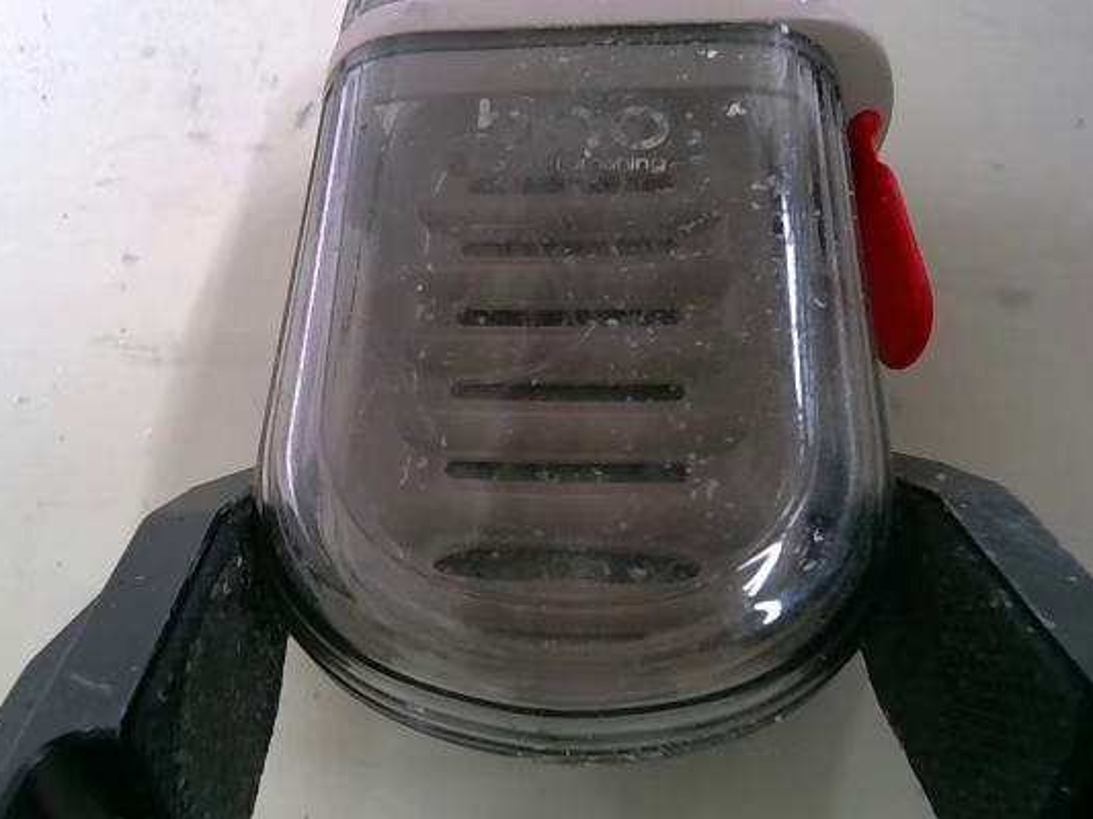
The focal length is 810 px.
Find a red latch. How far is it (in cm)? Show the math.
Pixel: (893, 255)
Endpoints: (872, 111), (911, 364)
Apparent size = √((911 - 872)² + (364 - 111)²) = 256 px
Actual size ≈ 3.2 cm
Distance = focal length × actual size / apparent size = 810 × 3.2 / 256 = 10.1 cm
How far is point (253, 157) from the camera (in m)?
0.147
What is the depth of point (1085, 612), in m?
0.061
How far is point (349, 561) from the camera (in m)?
0.078
